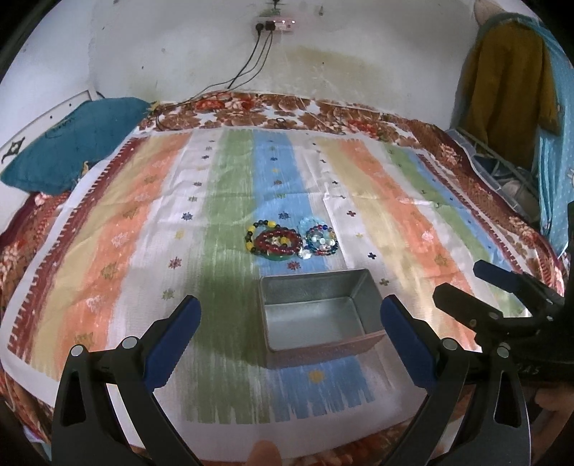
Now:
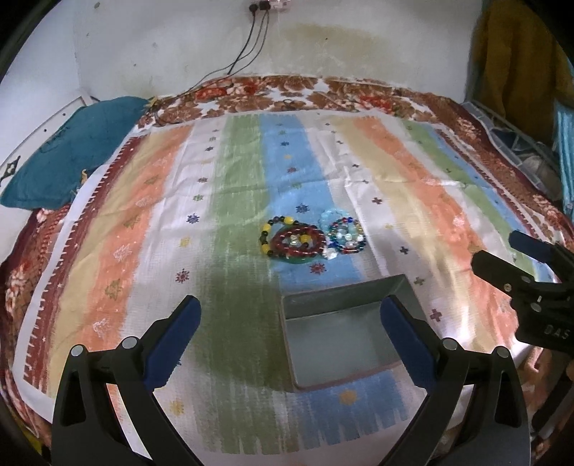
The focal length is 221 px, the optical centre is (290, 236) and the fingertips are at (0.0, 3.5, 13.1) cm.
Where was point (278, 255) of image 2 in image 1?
[260, 252]
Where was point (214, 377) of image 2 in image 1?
[196, 349]
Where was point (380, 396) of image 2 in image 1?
[345, 378]
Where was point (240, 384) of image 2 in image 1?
[219, 356]
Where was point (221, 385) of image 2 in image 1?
[203, 356]
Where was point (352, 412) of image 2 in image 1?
[319, 390]
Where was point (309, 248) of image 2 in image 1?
[287, 248]
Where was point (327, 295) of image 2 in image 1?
[299, 281]
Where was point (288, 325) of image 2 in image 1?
[266, 308]
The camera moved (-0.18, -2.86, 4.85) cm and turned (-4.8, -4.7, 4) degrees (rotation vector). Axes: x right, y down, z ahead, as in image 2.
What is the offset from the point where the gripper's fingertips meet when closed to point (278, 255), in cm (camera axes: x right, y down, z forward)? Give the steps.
Same point in image 1: (260, 252)
Lens distortion: small
Without the rotation = (260, 252) rotated by (4.8, 4.7, -4) degrees = (279, 235)
Disparity in y = 235 − 255 = -20 px
Pixels from centre = 235 − 236 = -1 px
Depth = (focal length × move down − pixels from centre × move ahead) / disparity = (221 × (-2.86) − (-1) × 4.85) / (-20) = (-632.06 − (-4.85)) / (-20) = -627.21 / (-20) = 31.4 cm
Right of the camera = (x − centre x) × depth / focal length = (278 − 290) × 31.4 / 221 = -1.7 cm
Down from the camera = (y − centre y) × depth / focal length = (255 − 236) × 31.4 / 221 = 2.7 cm
From the fingertips = (right, down, depth) − fingertips = (-1.7, 2.7, 31.4) − (0.0, 3.5, 13.1) = (-1.7, -0.8, 18.3) cm
Would closing now pinch that exact spot? no
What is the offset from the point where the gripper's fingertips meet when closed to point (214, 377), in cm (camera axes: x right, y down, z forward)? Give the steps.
Same point in image 1: (196, 349)
Lens distortion: too large to triangulate
Estimated depth ≈ 19.2 cm
Right of the camera ≈ -8.2 cm
Down from the camera ≈ 15.2 cm
From the fingertips = (right, down, depth) − fingertips = (-8.2, 15.2, 19.2) − (0.0, 3.5, 13.1) = (-8.2, 11.7, 6.1) cm
Would closing now pinch that exact spot? no
